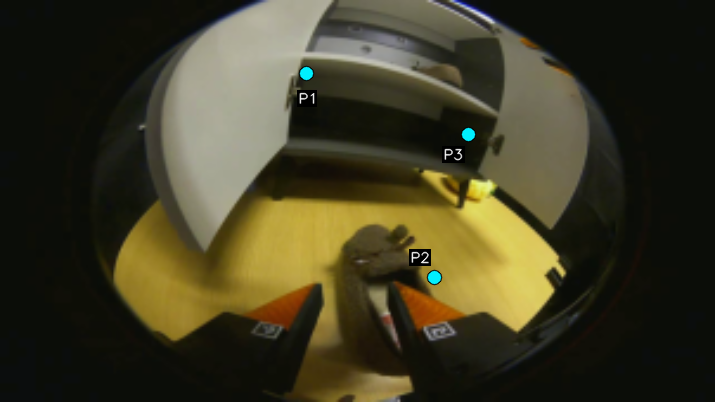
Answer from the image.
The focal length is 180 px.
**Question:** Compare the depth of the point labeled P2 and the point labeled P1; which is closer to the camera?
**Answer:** point labeled P2

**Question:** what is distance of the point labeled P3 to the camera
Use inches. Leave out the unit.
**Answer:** 16.5

